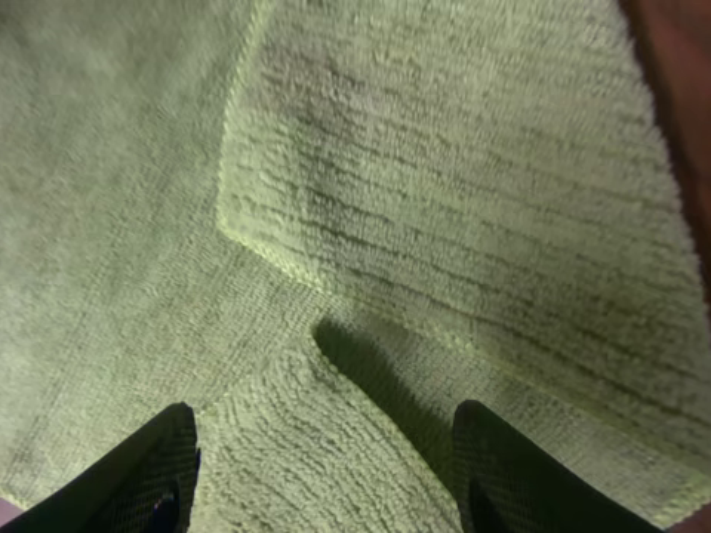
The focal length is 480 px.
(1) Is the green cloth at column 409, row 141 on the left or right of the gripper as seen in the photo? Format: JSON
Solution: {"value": "right"}
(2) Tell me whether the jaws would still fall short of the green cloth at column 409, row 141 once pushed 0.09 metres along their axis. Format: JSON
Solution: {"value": false}
